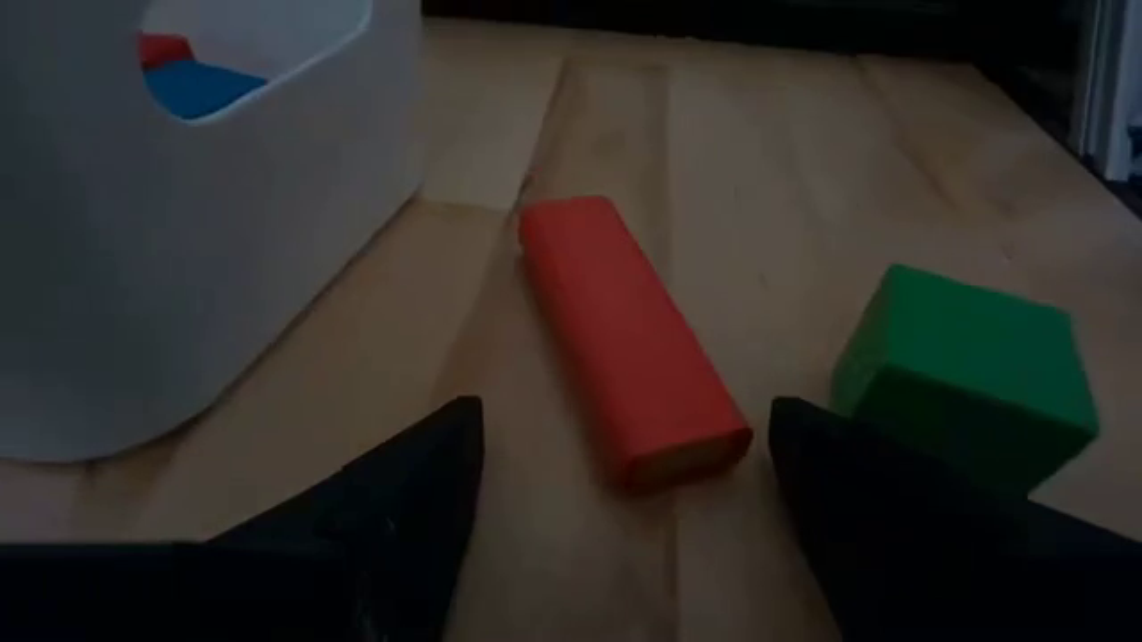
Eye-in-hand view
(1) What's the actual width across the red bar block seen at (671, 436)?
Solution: 2.5 centimeters
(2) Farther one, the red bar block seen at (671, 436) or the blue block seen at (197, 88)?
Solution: the blue block
